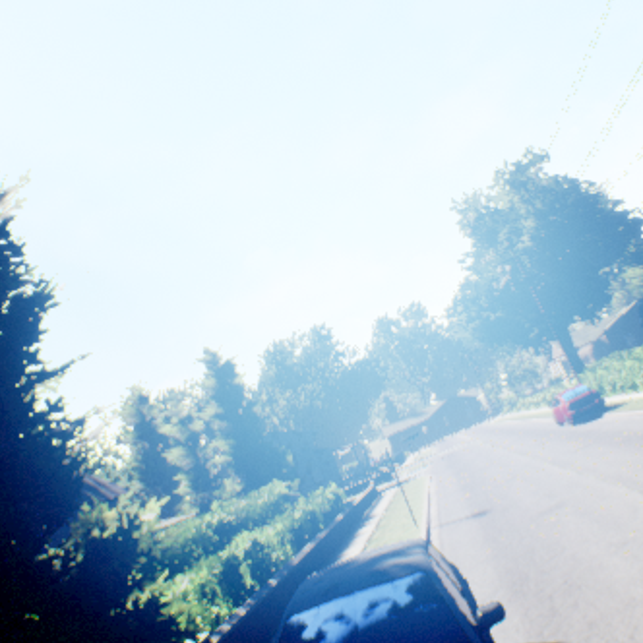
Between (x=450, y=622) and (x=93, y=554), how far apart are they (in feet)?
20.3

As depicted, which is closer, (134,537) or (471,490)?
(134,537)

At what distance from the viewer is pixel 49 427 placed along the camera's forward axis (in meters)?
9.38

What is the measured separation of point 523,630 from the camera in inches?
311

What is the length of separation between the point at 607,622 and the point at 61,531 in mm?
42554

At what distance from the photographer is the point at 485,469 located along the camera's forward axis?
93.0 feet

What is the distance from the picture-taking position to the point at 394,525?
21974mm

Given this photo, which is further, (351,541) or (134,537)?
(351,541)

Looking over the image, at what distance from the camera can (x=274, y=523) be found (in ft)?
63.7

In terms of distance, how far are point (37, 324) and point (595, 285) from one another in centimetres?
5726

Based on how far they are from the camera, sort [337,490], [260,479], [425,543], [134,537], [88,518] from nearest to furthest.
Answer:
1. [425,543]
2. [134,537]
3. [88,518]
4. [337,490]
5. [260,479]

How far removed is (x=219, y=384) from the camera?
55.2 metres

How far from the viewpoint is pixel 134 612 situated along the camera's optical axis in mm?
9982

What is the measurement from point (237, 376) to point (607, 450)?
4164 centimetres

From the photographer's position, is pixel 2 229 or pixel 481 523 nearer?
pixel 2 229

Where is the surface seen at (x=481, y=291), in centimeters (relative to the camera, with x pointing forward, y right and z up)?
(6117, 1609, 322)

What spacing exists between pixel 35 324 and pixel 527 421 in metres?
48.2

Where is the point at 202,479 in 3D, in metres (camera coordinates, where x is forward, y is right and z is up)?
(70.42, -12.55, -16.46)

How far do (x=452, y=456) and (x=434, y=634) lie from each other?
45485 millimetres

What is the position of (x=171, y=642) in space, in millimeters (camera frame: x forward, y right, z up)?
(9488, -2057, -4396)

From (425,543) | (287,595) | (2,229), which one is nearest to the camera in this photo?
(425,543)

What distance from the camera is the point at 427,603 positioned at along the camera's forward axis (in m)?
5.18

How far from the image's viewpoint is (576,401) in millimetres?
30015
